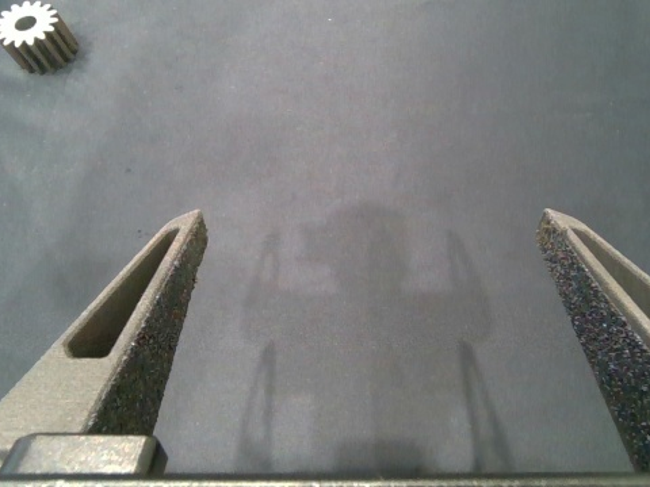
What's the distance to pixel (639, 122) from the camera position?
27.7 cm.
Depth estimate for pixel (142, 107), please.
29.5 cm.
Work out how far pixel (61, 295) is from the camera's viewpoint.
24.5 cm.
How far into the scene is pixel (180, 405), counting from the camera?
21.9 cm.
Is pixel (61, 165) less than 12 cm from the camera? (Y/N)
N.
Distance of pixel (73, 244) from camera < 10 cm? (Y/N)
N.
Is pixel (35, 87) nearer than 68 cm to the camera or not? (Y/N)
Y.
